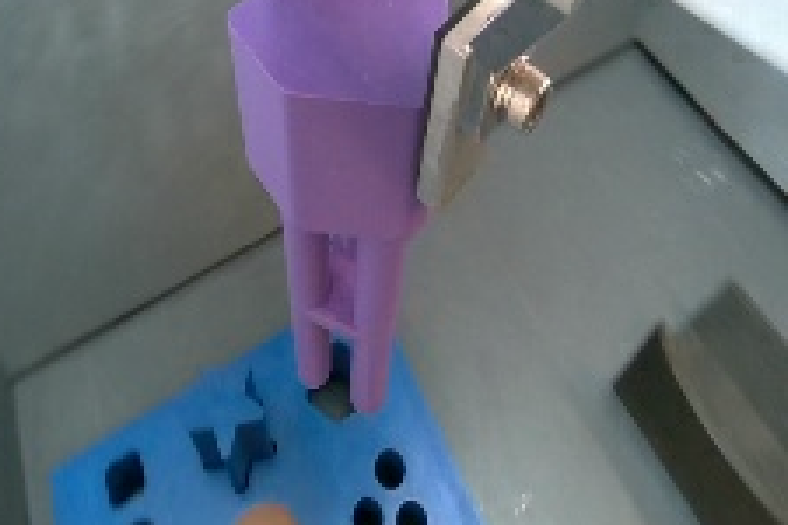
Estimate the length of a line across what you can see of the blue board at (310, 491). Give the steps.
True size ≈ 25.4 cm
Edge pixels: (54, 491), (467, 491)
Size in the image = 467 - 54 = 413 px
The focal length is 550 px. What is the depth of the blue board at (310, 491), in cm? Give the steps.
Depth = focal length * true size / size in the image = 550 * 25.4 / 413 = 33.8 cm
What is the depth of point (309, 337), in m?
0.223
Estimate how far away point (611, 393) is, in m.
0.410
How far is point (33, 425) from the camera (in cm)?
40.7
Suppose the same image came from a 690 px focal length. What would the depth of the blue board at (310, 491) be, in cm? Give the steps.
Depth = focal length * true size / size in the image = 690 * 25.4 / 413 = 42.4 cm
